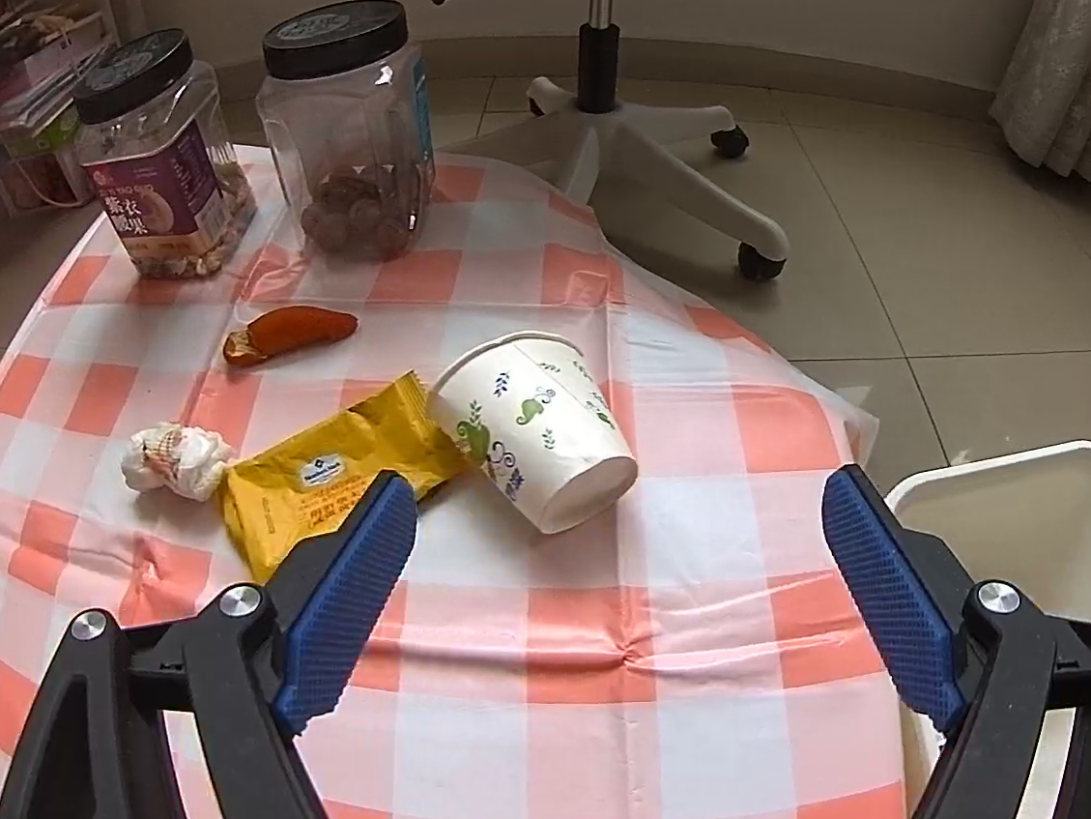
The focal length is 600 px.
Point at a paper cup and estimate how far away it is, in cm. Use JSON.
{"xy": [541, 432], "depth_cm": 24.5}
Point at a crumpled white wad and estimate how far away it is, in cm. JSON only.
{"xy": [174, 461], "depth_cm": 23.6}
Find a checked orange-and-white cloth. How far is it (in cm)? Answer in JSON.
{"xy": [478, 659], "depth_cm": 22.2}
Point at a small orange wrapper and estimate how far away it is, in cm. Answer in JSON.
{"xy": [290, 336], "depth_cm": 31.7}
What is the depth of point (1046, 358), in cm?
73.0
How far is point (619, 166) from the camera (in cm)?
75.3
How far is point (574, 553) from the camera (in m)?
0.259
